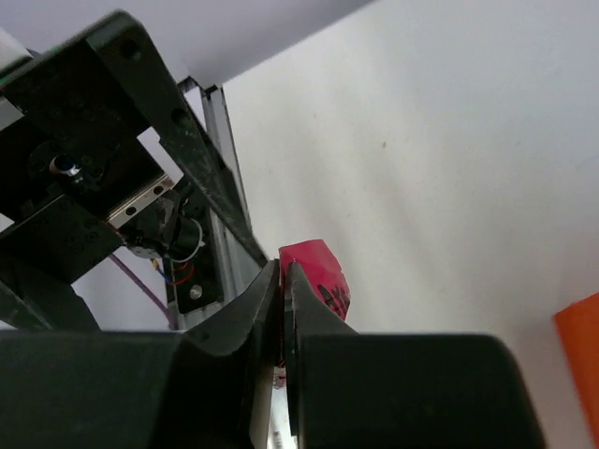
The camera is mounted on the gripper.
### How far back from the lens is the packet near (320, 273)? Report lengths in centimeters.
About 15.2 cm

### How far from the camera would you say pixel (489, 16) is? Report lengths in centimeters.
About 47.3 cm

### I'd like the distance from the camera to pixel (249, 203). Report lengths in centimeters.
About 52.8 cm

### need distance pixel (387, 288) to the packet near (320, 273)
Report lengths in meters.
About 0.280 m

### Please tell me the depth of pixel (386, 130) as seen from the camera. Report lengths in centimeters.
About 47.9 cm

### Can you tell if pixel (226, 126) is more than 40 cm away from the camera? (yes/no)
Yes

